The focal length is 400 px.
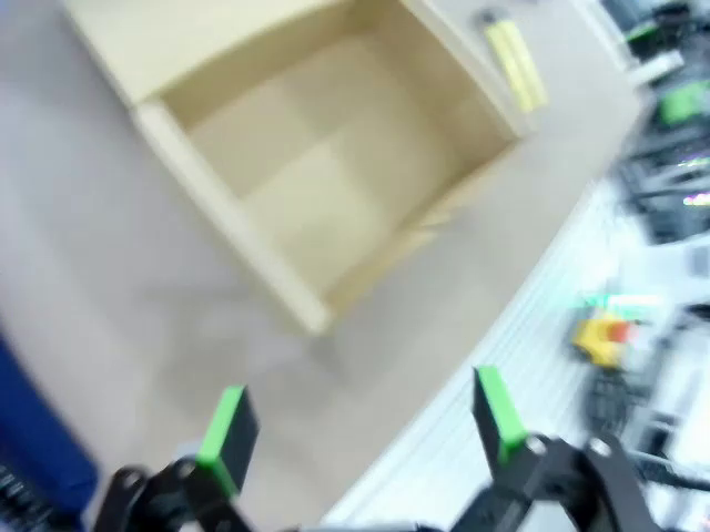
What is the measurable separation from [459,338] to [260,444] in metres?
0.210

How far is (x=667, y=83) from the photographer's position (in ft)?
4.716

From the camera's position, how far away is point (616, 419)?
2.002 feet

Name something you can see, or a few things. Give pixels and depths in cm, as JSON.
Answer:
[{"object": "box", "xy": [223, 211], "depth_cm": 22.8}, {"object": "knife", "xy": [517, 61], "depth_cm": 45.3}]

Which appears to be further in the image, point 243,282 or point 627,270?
point 627,270

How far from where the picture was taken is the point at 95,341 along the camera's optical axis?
0.263 meters

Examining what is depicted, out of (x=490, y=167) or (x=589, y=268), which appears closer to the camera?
(x=490, y=167)

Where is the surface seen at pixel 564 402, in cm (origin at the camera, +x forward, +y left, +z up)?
(60.9, -36.2, -22.8)

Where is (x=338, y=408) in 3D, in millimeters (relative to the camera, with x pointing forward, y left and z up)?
(329, 14, -117)

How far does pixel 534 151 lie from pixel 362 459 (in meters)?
0.395

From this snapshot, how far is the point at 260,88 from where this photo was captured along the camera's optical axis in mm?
325

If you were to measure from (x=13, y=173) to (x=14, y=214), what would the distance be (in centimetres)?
3.8

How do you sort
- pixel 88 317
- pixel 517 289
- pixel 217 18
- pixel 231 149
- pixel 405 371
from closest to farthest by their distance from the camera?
pixel 217 18 → pixel 88 317 → pixel 231 149 → pixel 405 371 → pixel 517 289

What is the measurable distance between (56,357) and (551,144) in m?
0.579

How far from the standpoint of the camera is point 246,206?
1.040 feet

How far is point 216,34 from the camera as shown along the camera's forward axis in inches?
9.12

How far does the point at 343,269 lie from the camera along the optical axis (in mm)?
342

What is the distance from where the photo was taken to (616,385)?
62.6cm
